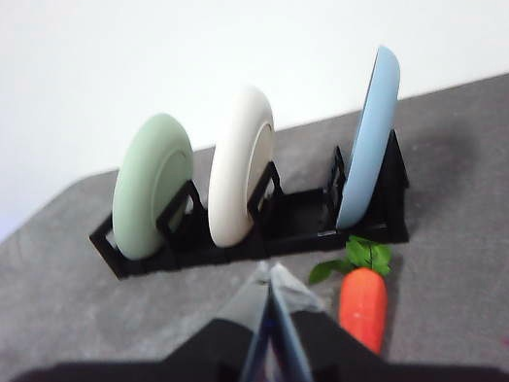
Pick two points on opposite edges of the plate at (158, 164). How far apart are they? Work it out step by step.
Physical span ≈ 17.8 cm
Edge pixels: (121, 250), (177, 122)
Span in pixels = √((177 - 121)² + (250 - 122)²) = 140 px
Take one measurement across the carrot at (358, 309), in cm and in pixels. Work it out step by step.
Physical span ≈ 3.8 cm
Edge pixels: (339, 307), (385, 312)
Span in pixels = √((385 - 339)² + (312 - 307)²) = 46 px
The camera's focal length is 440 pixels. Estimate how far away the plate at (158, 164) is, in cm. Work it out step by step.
Distance = focal length · physical span / span in pixels = 440 · 17.8 / 140 = 55.9 cm
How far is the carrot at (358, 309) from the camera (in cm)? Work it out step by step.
Distance = focal length · physical span / span in pixels = 440 · 3.8 / 46 = 36.3 cm
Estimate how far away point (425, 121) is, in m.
0.665
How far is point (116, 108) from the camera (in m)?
0.959
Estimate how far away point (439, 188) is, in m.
0.515
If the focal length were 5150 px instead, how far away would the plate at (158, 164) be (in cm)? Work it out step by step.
Distance = focal length · physical span / span in pixels = 5150 · 17.8 / 140 = 654.8 cm
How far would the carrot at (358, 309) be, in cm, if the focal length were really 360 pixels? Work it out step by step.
Distance = focal length · physical span / span in pixels = 360 · 3.8 / 46 = 29.7 cm
